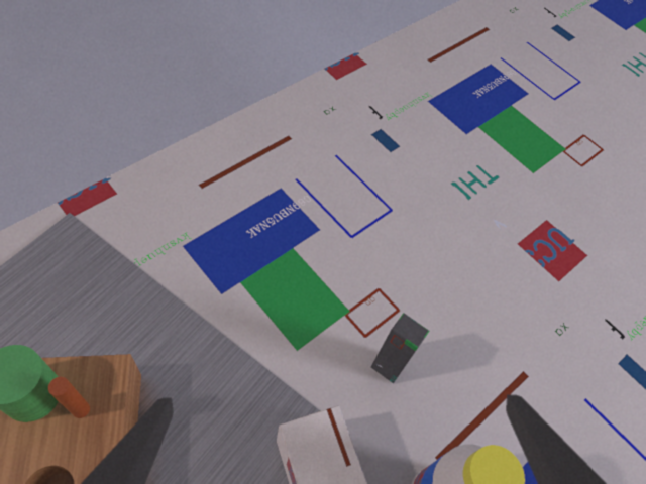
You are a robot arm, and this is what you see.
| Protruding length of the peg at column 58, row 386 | 0.050 m |
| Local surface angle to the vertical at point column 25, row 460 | 90° |
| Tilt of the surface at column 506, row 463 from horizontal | 0° |
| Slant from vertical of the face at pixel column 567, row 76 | 90° |
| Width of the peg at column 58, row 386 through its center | 0.011 m |
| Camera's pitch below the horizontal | 58° |
